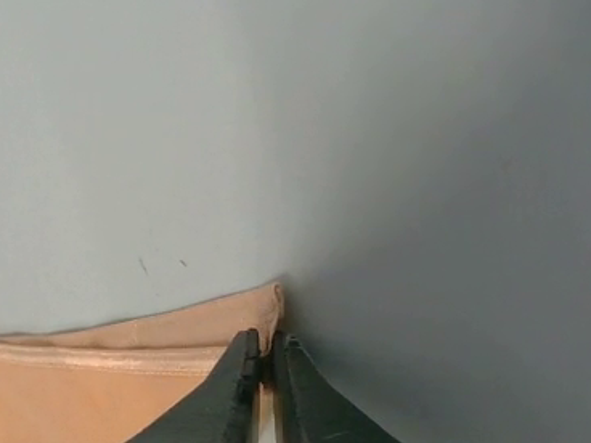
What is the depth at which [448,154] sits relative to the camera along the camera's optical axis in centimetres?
11.1

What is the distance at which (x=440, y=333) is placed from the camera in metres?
0.117

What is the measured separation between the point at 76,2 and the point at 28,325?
0.420ft

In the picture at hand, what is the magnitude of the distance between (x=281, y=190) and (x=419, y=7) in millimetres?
48

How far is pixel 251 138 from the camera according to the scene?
0.468 feet

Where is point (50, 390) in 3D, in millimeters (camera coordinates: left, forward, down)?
(95, 236, 66)

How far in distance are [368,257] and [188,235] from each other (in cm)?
5.7

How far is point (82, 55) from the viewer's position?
7.21 inches

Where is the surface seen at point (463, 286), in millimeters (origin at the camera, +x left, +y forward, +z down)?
(-30, 113, 12)

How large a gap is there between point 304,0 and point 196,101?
0.129 feet

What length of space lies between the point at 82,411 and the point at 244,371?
13.7 centimetres

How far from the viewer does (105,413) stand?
0.210 m

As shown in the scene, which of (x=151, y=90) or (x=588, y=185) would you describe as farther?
(x=151, y=90)

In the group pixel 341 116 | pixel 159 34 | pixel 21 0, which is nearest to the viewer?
pixel 341 116

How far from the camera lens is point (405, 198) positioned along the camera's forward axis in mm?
118

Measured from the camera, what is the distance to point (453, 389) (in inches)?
4.61

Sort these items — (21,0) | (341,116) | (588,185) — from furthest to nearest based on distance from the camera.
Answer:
(21,0) → (341,116) → (588,185)

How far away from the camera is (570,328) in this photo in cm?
10.1

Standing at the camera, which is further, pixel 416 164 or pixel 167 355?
pixel 167 355

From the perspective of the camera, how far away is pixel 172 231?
0.551 feet

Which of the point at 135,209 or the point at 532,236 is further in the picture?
the point at 135,209

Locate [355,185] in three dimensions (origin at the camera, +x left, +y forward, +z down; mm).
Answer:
(-12, 125, -7)

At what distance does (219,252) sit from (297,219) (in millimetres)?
29
